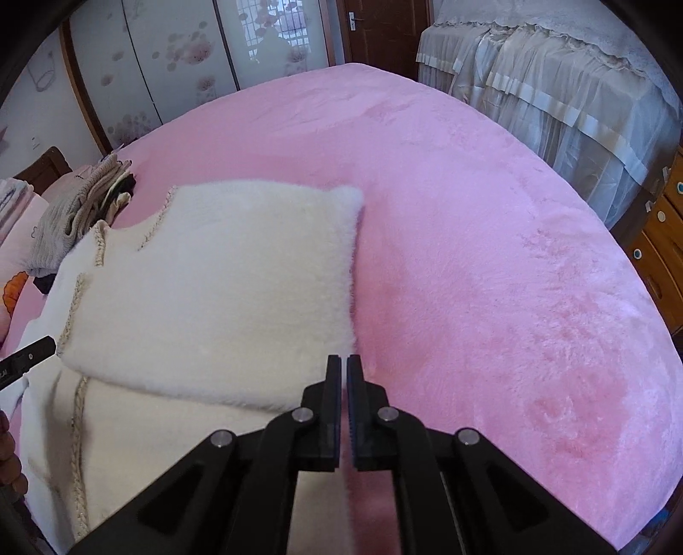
From the camera, how far is the surface at (x=421, y=192), in cm? about 23.4 cm
At what distance from the camera does the pink bedspread at pixel (x=491, y=256) appear, in cm? about 18.2 cm
With the surface at (x=357, y=415) as zero, what's the depth of the surface at (x=421, y=77), in cm? about 114.8 cm
Say which is more distant from the camera: the surface at (x=534, y=168) or the surface at (x=326, y=297). the surface at (x=534, y=168)
What's the length of the vector from the surface at (x=360, y=270) to the surface at (x=421, y=77), in cm? about 184.0 cm
Between the pink bedspread at pixel (x=491, y=256) and the surface at (x=283, y=298), what's the distance, in cm? about 16.2 cm
What's the depth to the surface at (x=360, y=270), in cm? about 18.9 cm
